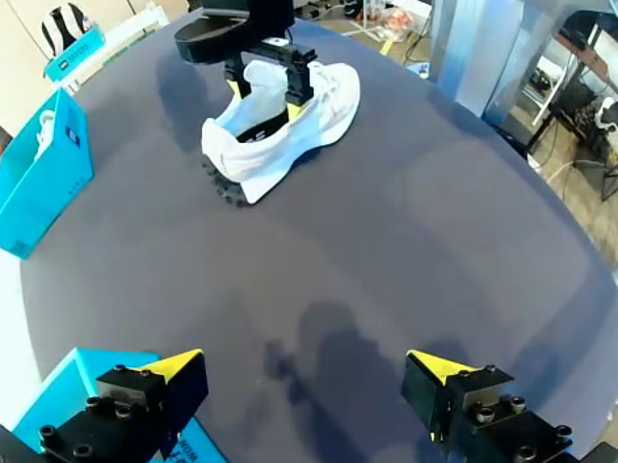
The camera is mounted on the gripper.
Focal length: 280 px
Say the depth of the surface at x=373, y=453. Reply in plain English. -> In this image, the depth of the surface at x=373, y=453 is roughly 23.7 centimeters.
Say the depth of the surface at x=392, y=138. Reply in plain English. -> In this image, the depth of the surface at x=392, y=138 is roughly 39.9 centimeters.
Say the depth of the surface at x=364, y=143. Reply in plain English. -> In this image, the depth of the surface at x=364, y=143 is roughly 39.9 centimeters.
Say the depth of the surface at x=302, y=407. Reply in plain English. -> In this image, the depth of the surface at x=302, y=407 is roughly 26.9 centimeters.
